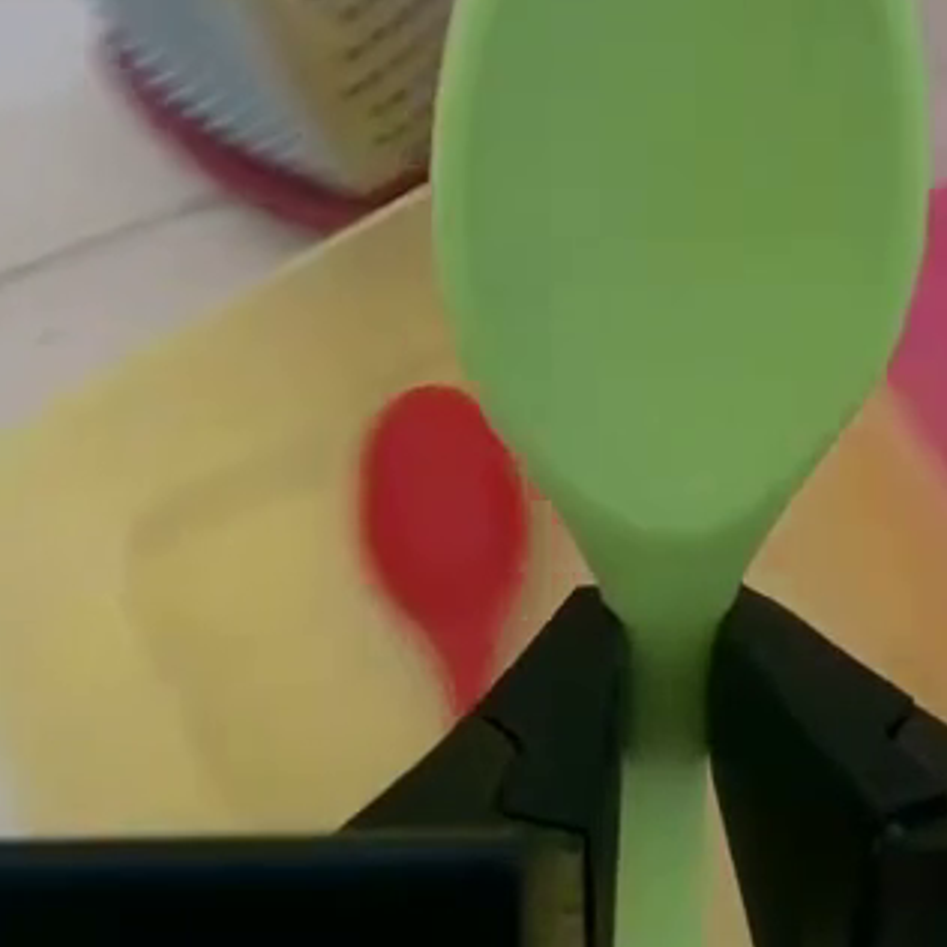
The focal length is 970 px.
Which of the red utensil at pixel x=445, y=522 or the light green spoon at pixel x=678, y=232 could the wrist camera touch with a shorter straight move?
the light green spoon
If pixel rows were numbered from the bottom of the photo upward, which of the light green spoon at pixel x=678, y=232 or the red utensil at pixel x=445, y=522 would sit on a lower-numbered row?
the red utensil
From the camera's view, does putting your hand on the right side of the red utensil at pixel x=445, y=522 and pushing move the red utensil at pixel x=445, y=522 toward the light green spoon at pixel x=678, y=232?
no
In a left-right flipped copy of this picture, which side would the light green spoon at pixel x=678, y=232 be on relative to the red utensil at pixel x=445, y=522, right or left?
left
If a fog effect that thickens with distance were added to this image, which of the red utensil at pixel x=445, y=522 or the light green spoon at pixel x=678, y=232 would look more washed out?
the red utensil
